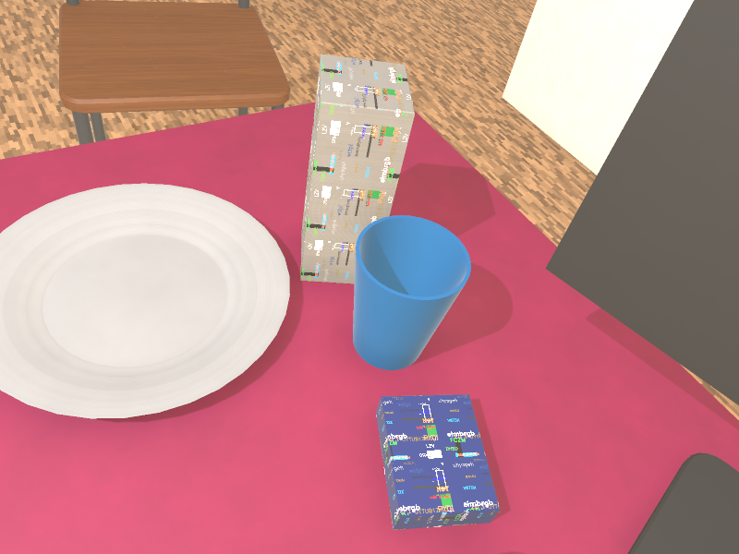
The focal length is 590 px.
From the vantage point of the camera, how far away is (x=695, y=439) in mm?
518

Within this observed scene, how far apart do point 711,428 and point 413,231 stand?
32.2 centimetres

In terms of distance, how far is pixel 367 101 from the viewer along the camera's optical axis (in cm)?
43.8

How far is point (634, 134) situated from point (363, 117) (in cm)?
18.9

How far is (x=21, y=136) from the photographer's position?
5.543ft

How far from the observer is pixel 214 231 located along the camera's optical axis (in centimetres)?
57.8

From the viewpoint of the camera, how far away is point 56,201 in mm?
555

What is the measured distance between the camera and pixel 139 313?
50.7 centimetres

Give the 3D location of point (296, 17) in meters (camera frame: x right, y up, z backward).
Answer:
(-0.307, 1.088, -2.475)

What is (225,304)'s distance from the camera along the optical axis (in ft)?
1.735

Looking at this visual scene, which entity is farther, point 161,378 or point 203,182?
point 203,182

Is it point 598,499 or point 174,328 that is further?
point 174,328

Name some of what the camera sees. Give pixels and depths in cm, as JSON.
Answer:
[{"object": "box", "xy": [434, 462], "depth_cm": 43.4}, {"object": "cup", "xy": [409, 270], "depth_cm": 51.7}, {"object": "plate", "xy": [135, 300], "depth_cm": 51.5}]

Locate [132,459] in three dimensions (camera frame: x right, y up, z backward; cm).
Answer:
(-17.1, -13.1, -42.6)

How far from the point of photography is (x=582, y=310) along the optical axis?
60.2 centimetres

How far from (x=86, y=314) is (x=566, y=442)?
41.7 centimetres

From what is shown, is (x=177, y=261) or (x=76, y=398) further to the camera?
(x=177, y=261)

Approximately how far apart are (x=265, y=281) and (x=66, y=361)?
17.4 cm
